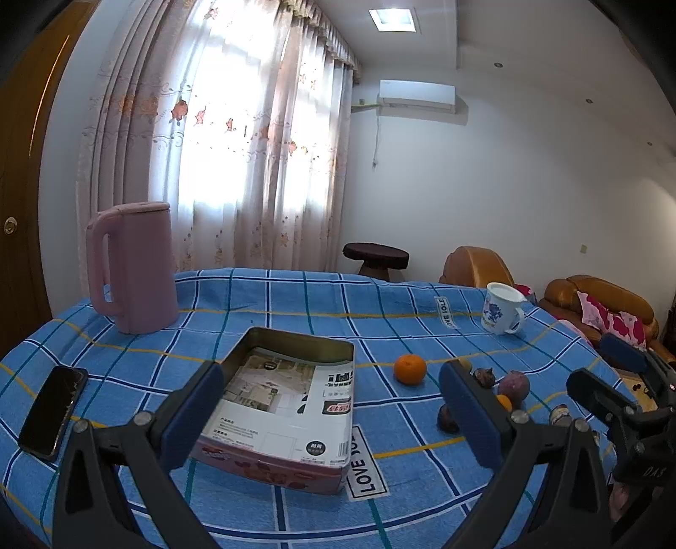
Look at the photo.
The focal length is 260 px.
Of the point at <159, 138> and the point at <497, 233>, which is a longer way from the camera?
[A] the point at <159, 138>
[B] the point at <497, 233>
B

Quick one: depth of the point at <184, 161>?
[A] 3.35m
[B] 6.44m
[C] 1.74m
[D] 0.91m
D

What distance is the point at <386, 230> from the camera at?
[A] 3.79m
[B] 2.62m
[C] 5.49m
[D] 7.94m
B

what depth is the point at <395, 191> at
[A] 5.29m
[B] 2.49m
B

